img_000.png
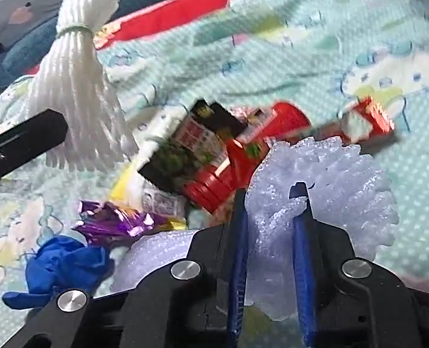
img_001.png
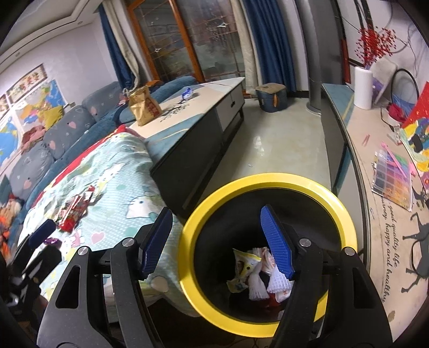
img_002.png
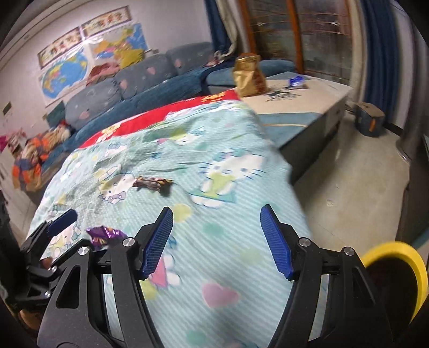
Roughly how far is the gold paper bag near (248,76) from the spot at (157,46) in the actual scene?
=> Approximately 2495 millimetres.
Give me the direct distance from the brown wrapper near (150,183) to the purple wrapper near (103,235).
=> About 116 millimetres, straight-line.
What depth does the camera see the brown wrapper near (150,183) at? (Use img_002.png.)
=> Estimated at 259 millimetres.
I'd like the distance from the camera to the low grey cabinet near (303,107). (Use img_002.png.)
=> I'd estimate 691 millimetres.
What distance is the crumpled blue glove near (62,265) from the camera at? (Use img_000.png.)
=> It's 242 millimetres away.
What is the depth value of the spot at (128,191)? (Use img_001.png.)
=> Maybe 287 millimetres.
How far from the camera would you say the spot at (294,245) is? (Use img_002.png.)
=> 71 millimetres from the camera.
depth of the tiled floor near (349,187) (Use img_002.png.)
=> Close to 752 millimetres.
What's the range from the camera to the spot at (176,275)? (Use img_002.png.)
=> Close to 153 millimetres.
